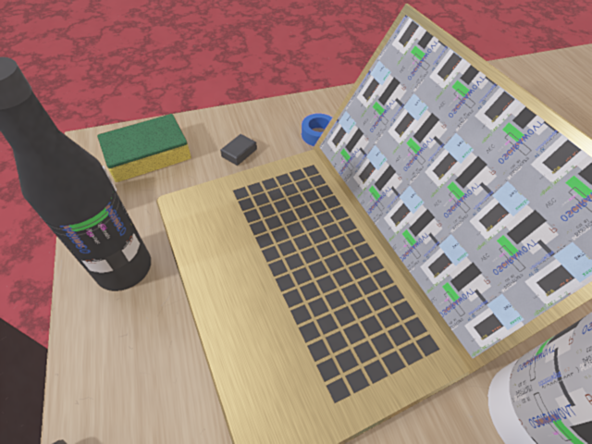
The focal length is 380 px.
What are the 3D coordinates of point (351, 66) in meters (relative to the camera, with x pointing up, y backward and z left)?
(0.856, -2.078, -0.307)

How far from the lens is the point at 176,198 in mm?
454

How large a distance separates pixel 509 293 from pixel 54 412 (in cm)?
39.9

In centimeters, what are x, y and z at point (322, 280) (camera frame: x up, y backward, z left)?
(-6.1, -39.1, -2.7)

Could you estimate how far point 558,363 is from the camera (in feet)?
0.821

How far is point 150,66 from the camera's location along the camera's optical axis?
2.036 meters

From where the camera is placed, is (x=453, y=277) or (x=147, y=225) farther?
(x=147, y=225)

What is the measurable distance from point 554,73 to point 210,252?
0.662 m

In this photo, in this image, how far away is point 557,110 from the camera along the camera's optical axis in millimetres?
593

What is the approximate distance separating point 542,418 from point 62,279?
0.447 metres

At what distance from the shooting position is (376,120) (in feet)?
1.409

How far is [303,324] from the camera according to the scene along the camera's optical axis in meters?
0.363

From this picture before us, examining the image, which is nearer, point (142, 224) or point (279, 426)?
point (279, 426)

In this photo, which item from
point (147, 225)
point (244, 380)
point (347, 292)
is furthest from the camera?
point (147, 225)

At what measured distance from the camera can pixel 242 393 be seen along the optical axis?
1.066ft

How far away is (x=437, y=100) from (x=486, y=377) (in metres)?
0.266

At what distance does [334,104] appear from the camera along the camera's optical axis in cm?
59.1
